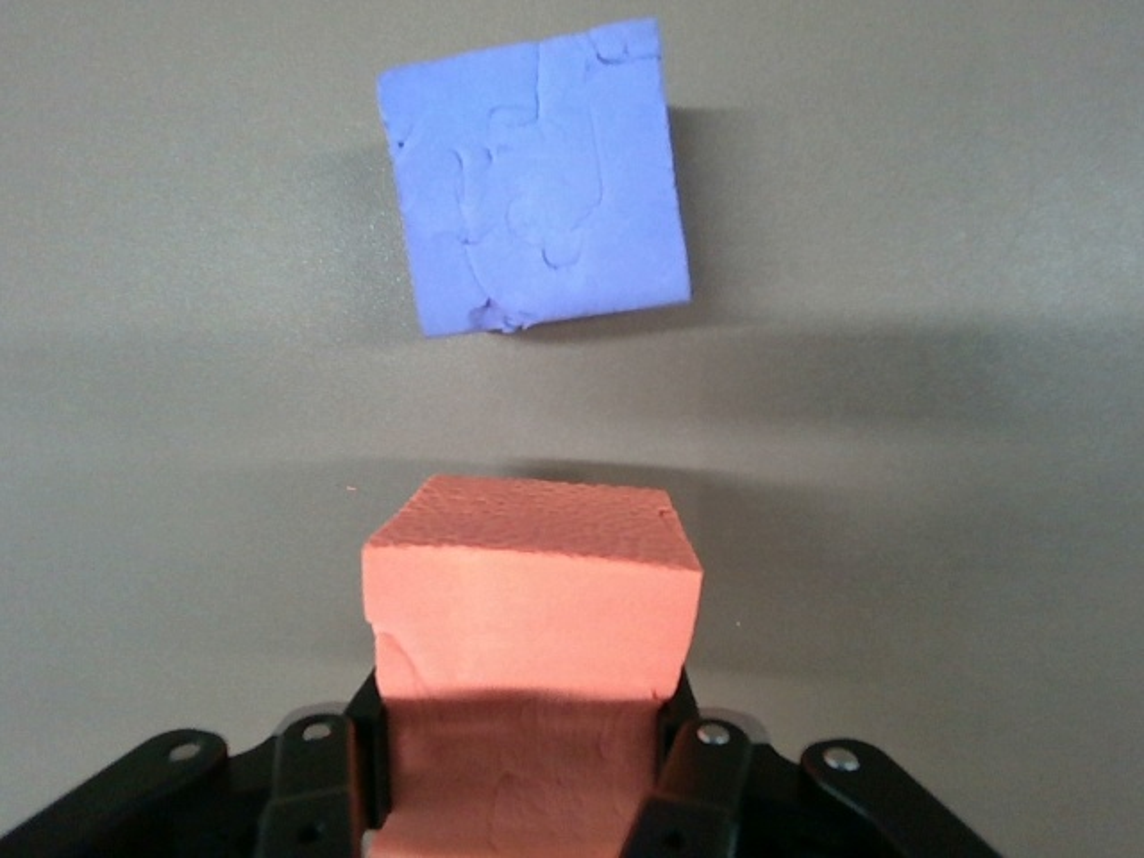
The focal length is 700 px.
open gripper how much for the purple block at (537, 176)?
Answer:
6.0 centimeters
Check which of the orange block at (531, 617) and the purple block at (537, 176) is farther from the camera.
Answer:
the purple block
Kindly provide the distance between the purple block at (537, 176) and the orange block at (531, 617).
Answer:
9.2 centimeters
